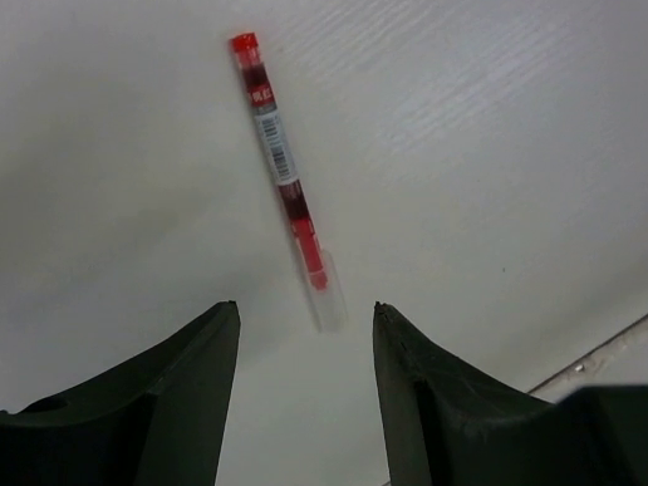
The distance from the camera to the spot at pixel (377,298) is 247 millimetres.
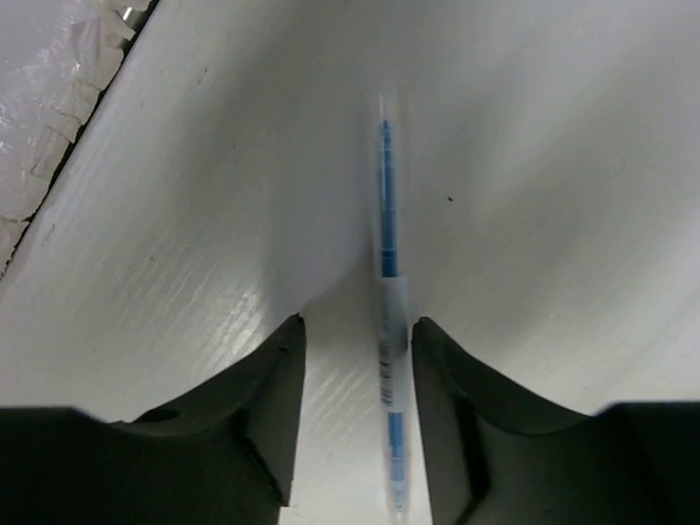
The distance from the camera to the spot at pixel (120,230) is 142 millimetres.
